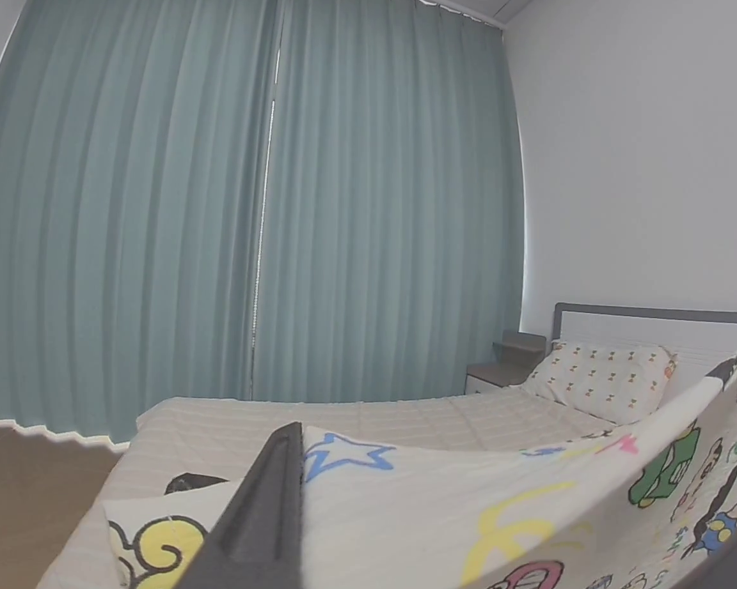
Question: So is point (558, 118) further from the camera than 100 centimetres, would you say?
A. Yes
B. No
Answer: A

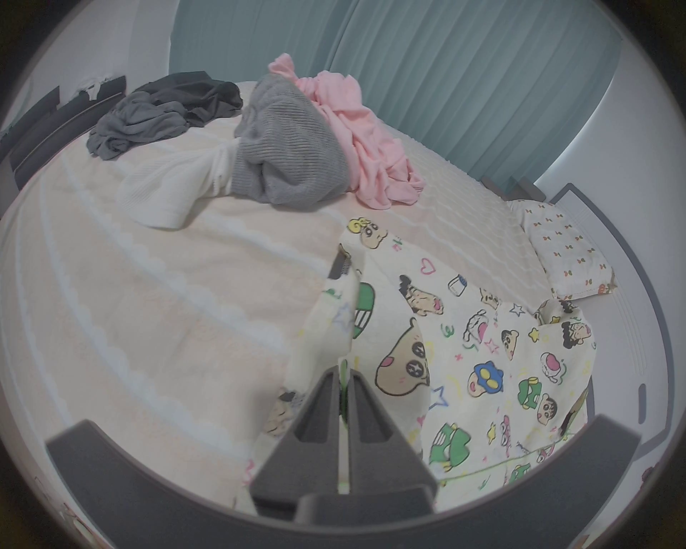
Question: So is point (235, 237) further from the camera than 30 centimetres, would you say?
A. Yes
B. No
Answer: B

